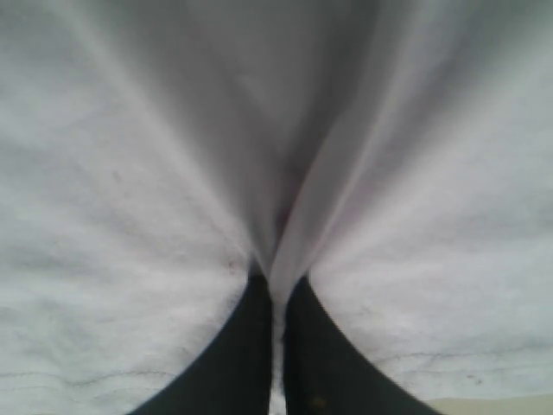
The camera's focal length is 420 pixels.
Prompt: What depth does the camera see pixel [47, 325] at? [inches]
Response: 4.9 in

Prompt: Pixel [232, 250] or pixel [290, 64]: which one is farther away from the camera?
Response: pixel [232, 250]

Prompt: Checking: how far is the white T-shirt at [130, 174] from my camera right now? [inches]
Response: 3.8 in

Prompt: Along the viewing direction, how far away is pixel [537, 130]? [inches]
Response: 3.6 in

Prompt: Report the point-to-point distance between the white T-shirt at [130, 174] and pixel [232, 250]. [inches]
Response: 1.2 in

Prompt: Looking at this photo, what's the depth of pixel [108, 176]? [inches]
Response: 3.8 in

